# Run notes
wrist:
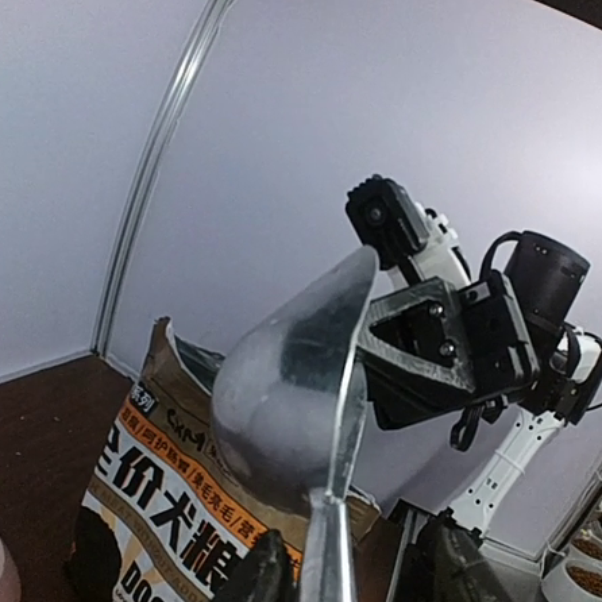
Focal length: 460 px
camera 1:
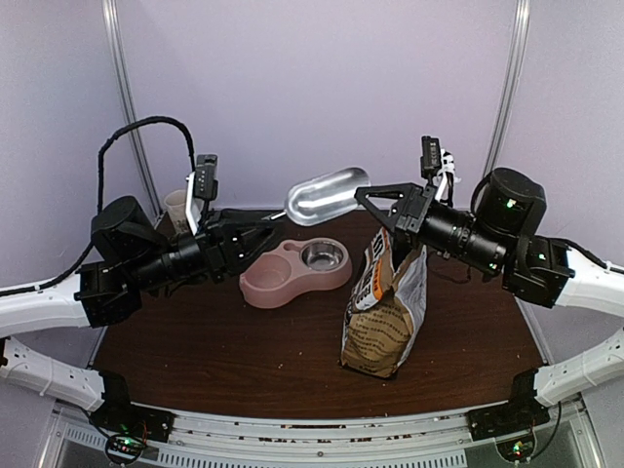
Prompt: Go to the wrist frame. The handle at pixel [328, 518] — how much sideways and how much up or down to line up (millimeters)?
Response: left: 8 millimeters, up: 13 millimeters

